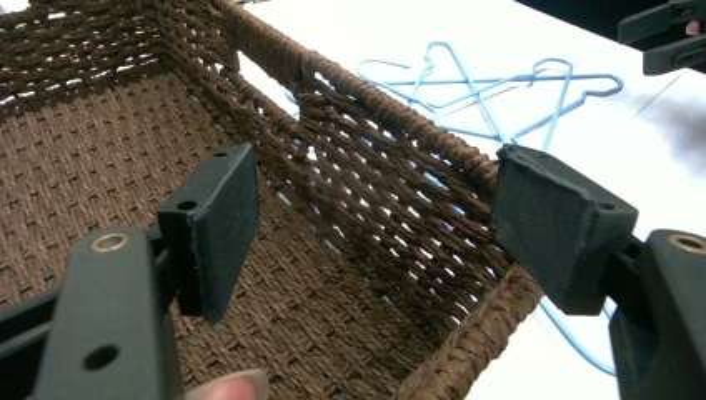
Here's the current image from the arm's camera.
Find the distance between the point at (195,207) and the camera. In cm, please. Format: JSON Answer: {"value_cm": 7.7}
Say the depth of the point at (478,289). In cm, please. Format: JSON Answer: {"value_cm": 15.7}
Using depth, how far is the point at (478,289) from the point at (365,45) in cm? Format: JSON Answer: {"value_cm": 36.3}
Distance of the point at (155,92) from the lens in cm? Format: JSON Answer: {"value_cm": 32.9}
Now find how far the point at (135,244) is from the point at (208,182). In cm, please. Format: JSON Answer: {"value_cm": 2.2}
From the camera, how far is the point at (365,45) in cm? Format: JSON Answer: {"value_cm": 43.8}
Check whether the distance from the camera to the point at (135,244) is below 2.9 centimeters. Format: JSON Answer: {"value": false}
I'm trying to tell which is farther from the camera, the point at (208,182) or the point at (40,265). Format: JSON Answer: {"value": "point at (40,265)"}
